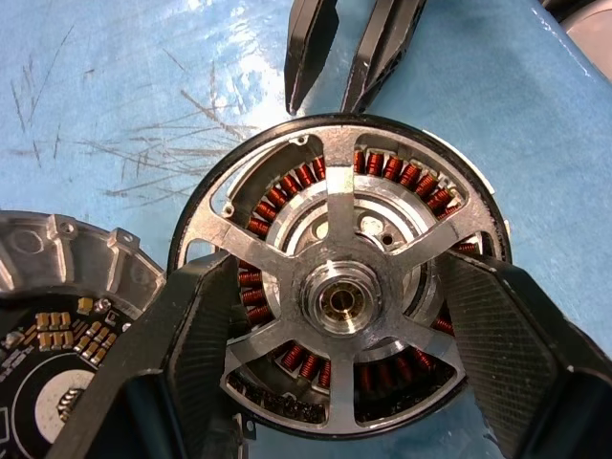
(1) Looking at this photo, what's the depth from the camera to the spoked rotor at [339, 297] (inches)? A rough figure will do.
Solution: approximately 4 inches
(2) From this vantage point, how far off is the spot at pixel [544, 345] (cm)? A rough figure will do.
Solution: approximately 6 centimeters
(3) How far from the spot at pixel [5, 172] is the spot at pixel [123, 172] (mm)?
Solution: approximately 76 millimeters
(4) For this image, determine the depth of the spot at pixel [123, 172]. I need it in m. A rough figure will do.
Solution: approximately 0.19 meters
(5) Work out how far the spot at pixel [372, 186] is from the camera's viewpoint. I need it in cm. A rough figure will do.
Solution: approximately 11 centimeters
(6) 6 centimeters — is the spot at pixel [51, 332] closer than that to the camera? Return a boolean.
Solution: false
